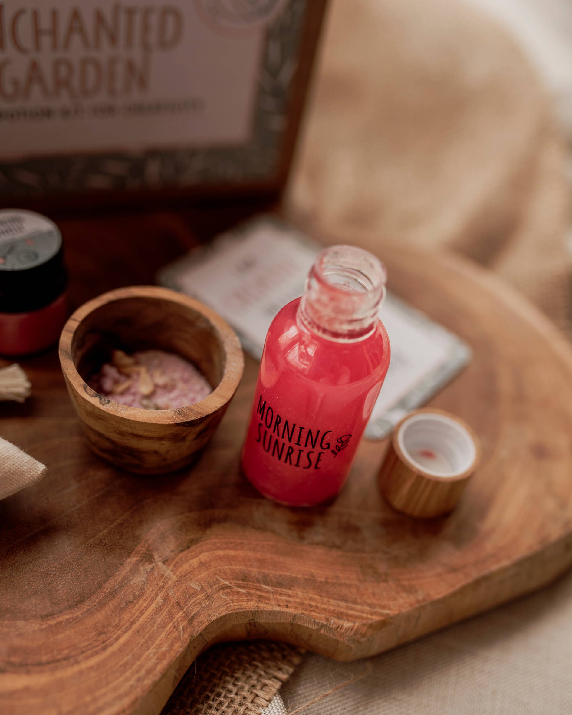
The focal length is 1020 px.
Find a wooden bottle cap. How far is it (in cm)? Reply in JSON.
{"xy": [429, 462], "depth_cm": 37.5}
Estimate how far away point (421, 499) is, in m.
0.36
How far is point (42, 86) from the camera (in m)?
0.40
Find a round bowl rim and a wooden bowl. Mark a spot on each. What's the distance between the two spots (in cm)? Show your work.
Round bowl rim: pixel (155, 414), depth ≈ 31.6 cm
Wooden bowl: pixel (148, 333), depth ≈ 36.4 cm
Gap in the image plane ≈ 2.8 cm
Depth gap = 36.4 − 31.6 = 4.8 cm
Total distance = √(gap in the image plane² + depth gap²) = √(2.8² + 4.8²) = 5.6 cm
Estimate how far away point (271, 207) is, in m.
0.48
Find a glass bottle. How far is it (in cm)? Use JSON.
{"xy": [319, 381], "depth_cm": 31.1}
